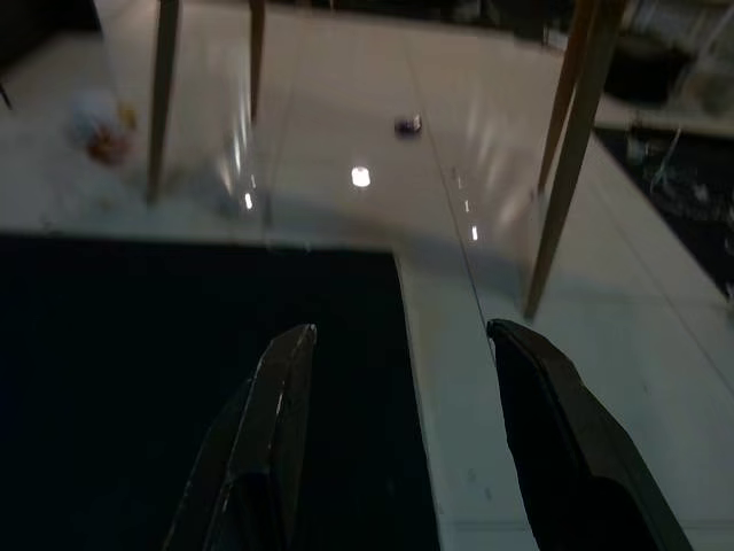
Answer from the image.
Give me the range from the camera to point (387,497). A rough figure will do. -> approximately 30 in
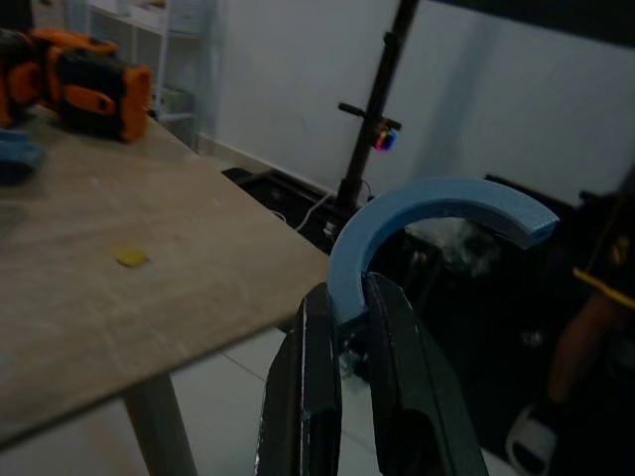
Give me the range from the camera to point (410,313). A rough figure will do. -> approximately 3 in
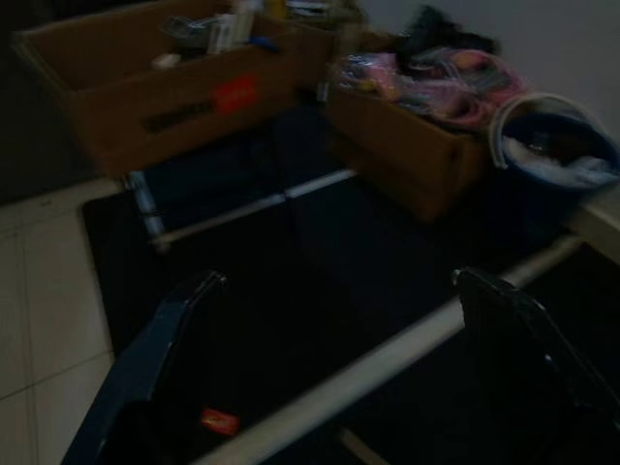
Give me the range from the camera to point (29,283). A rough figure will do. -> approximately 41 in
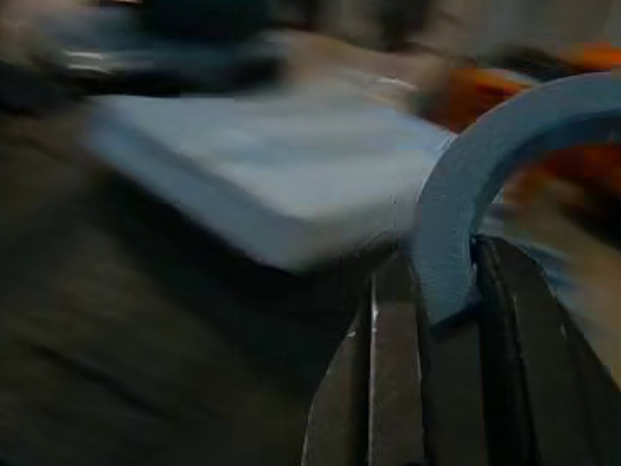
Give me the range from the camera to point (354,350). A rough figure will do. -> approximately 3 in
